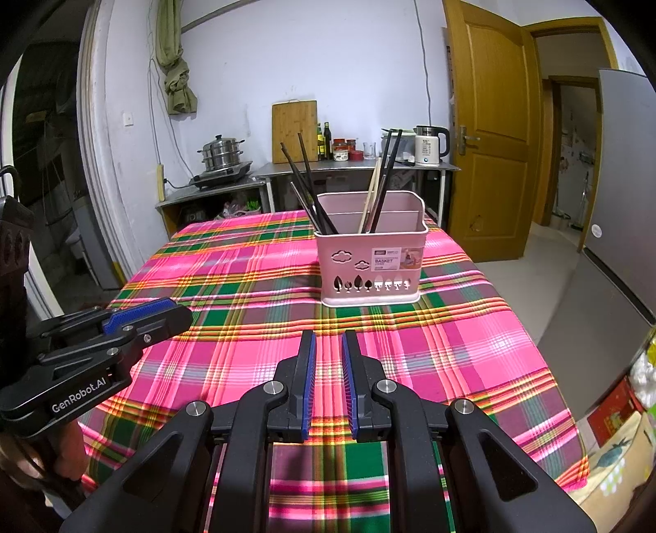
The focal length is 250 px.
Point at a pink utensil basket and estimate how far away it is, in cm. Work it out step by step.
Position in the image: (365, 269)
Endpoints: (317, 250), (424, 246)
Apparent size = sqrt((424 - 317)**2 + (250 - 246)**2) = 107 px
True size ~ 14.0 cm
Depth = focal length * true size / apparent size = 250 * 14.0 / 107 = 32.7 cm
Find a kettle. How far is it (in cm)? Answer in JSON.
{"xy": [427, 139], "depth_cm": 116.2}
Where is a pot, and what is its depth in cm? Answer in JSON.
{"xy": [222, 154], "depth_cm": 131.7}
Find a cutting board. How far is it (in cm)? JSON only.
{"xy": [292, 117], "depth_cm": 145.1}
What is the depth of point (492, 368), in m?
0.239
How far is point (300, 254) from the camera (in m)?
0.497
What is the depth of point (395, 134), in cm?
134.4
